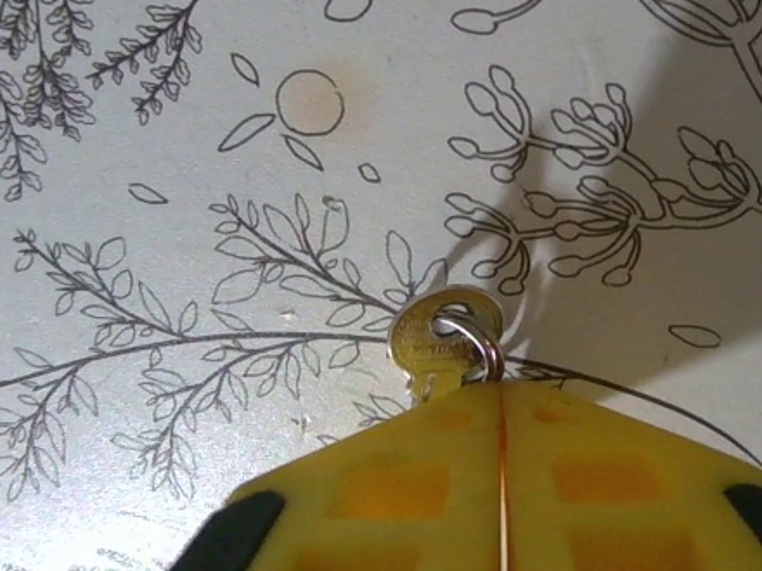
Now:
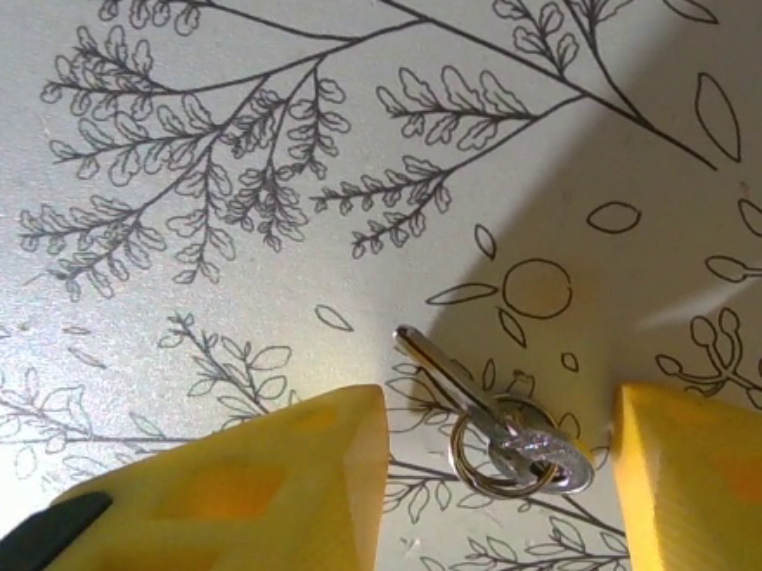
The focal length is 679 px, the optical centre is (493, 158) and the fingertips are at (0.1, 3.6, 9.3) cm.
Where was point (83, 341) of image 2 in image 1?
out of view
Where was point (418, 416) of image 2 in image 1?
[256, 276]
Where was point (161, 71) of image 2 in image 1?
out of view
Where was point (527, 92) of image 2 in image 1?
out of view
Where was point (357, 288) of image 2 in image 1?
[156, 155]
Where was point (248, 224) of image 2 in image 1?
[46, 121]
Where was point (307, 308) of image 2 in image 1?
[122, 191]
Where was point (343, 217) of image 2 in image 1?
[119, 86]
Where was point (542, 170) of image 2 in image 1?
out of view
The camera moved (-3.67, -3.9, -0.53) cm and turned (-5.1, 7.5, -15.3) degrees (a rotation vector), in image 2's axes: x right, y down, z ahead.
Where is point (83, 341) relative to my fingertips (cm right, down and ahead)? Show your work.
In image 1: out of view, so can't triangulate
Depth by eye ≈ 9.5 cm
Right of the camera = (x − centre x) × depth / focal length = (83 − 493) × 9.5 / 679 = -5.7 cm
Down from the camera = (y − centre y) × depth / focal length = (341 − 158) × 9.5 / 679 = 2.6 cm
Offset = (right, down, depth) − fingertips = (-5.7, 2.6, 9.5) − (0.1, 3.6, 9.3) = (-5.8, -1.0, 0.2) cm
Would closing now pinch that exact spot? no
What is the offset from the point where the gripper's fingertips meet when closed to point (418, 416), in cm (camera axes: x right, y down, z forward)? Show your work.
In image 1: (256, 276)
Lens distortion: small
With the camera's turn undone = (256, 276) rotated by (5.1, -7.5, 15.3) degrees = (138, 138)
Disparity in x = 138 − 418 = -280 px
Pixels from centre = 138 − 493 = -355 px
Depth = (focal length × move right − pixels from centre × move ahead) / disparity = (679 × (-3.67) − (-355) × (-0.53)) / (-280) = (-2491.93 − 188.15) / (-280) = -2680.08 / (-280) = 9.6 cm
Right of the camera = (x − centre x) × depth / focal length = (418 − 493) × 9.6 / 679 = -1.1 cm
Down from the camera = (y − centre y) × depth / focal length = (416 − 158) × 9.6 / 679 = 3.6 cm
Offset = (right, down, depth) − fingertips = (-1.1, 3.6, 9.6) − (0.1, 3.6, 9.3) = (-1.2, 0.0, 0.3) cm
Would closing now pinch that exact spot? yes
